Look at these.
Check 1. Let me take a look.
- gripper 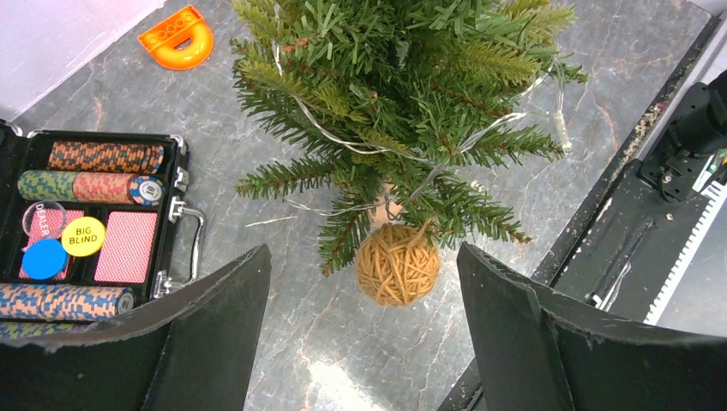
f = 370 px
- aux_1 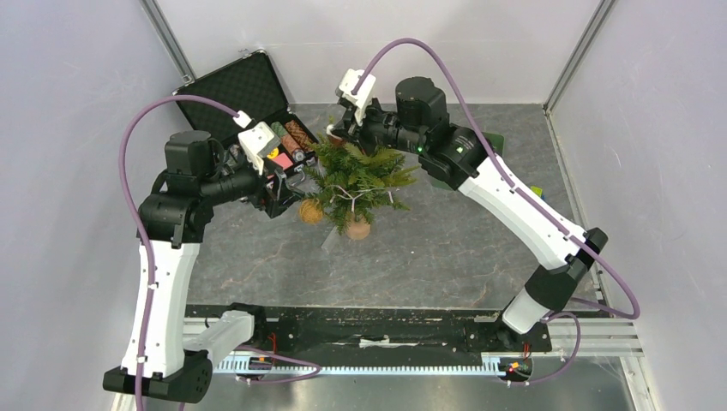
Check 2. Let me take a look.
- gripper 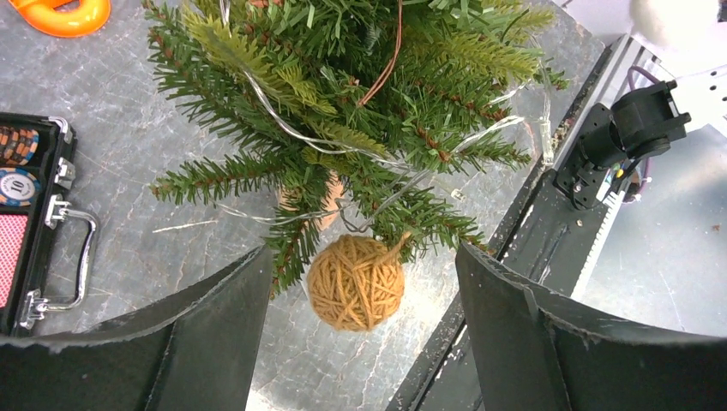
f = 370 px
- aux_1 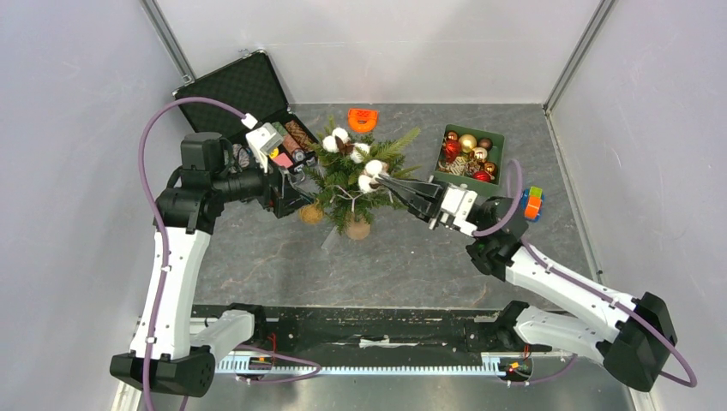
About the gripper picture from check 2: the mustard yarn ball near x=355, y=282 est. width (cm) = 5.3
